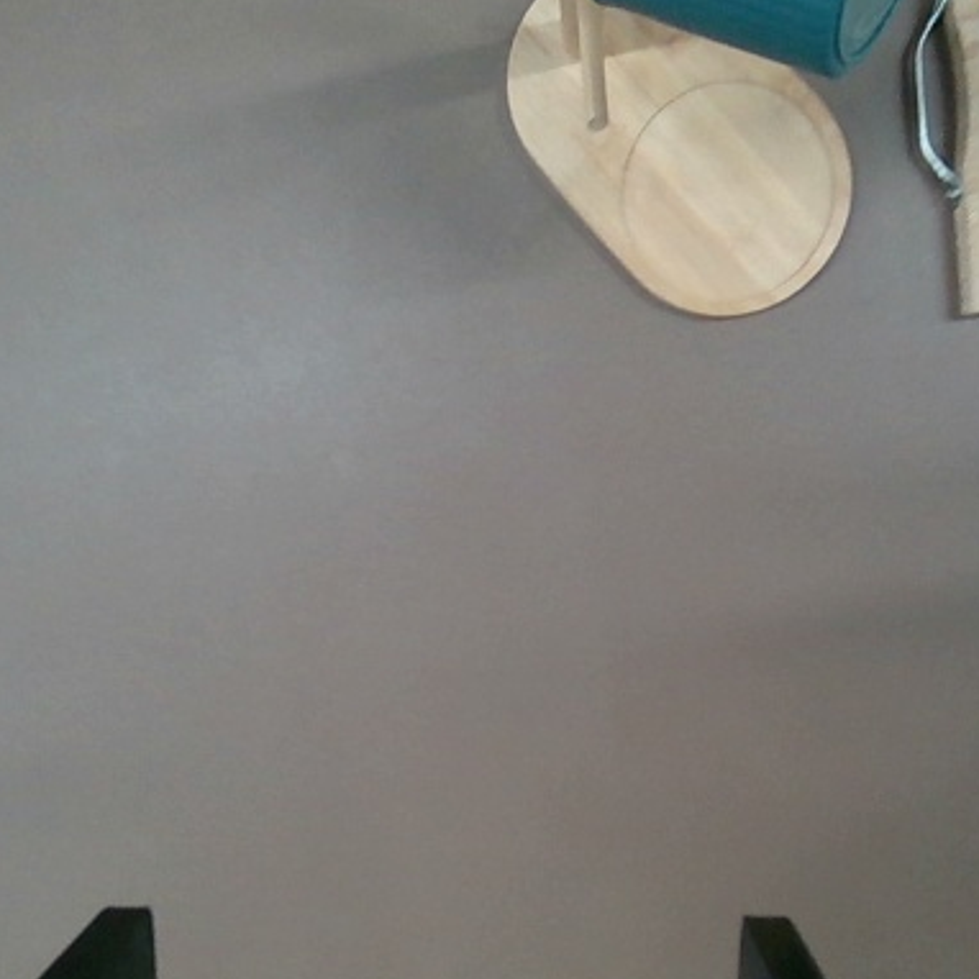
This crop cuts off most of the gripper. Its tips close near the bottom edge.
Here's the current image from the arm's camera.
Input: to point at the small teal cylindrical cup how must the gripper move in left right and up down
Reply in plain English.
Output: Move 4.2in right and 9.1in up.
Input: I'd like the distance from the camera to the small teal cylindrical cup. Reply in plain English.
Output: 12.2in or so.
